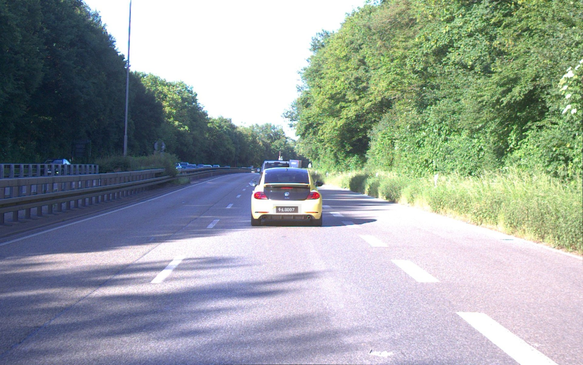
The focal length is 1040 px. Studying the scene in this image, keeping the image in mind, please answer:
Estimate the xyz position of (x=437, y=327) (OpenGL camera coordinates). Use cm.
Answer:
(141, -141, -994)

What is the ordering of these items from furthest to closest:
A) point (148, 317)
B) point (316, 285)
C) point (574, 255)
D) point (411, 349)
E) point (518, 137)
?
1. point (518, 137)
2. point (574, 255)
3. point (316, 285)
4. point (148, 317)
5. point (411, 349)

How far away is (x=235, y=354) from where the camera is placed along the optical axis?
27.7 ft

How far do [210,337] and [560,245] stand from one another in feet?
40.9

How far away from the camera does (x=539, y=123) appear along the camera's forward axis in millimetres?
34856

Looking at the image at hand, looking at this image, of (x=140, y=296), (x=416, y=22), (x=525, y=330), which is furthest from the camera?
(x=416, y=22)

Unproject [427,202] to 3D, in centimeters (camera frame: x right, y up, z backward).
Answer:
(514, -87, -3871)

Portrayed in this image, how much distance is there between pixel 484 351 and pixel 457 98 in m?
43.4

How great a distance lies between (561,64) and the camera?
1161 inches

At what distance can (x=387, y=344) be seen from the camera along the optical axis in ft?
29.7

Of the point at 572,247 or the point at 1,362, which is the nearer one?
the point at 1,362

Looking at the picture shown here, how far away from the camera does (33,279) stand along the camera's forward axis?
45.1ft

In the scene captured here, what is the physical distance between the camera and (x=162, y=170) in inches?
2107

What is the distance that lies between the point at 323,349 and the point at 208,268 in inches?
263

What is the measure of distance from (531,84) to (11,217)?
17465 millimetres

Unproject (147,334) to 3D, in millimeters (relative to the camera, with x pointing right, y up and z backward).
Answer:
(-1283, -1392, -9372)

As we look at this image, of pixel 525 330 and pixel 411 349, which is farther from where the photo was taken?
pixel 525 330

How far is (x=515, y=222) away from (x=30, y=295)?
13.9 m

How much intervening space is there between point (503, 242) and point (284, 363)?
13.4 meters

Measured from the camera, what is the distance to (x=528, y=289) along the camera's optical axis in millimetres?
13149

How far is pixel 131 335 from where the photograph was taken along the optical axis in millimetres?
9348

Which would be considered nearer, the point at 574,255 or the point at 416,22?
the point at 574,255

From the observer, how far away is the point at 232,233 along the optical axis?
905 inches
